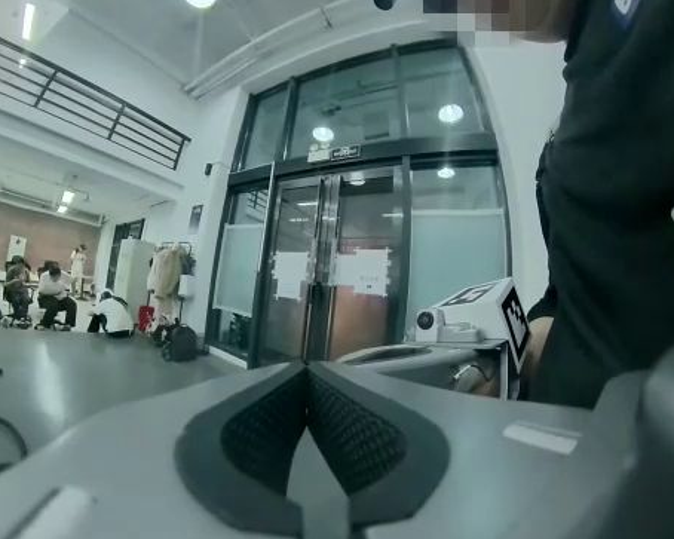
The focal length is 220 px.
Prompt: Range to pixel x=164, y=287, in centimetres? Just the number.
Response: 229.4

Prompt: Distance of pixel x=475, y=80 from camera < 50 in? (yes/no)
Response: No

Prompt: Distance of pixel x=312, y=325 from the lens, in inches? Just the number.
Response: 91.5

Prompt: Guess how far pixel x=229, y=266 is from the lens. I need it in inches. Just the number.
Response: 112.2

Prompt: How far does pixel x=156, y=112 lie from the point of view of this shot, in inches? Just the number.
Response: 97.2

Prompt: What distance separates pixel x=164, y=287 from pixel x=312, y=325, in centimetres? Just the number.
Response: 191.0

